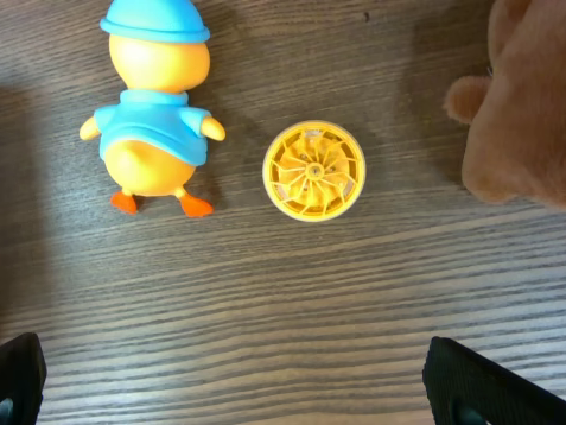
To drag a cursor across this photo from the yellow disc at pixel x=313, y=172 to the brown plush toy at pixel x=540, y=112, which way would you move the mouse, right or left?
right
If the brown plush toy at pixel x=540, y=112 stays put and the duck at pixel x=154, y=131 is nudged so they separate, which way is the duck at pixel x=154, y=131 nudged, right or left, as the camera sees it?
left
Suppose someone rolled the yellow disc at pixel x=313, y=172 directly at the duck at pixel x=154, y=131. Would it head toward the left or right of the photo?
left
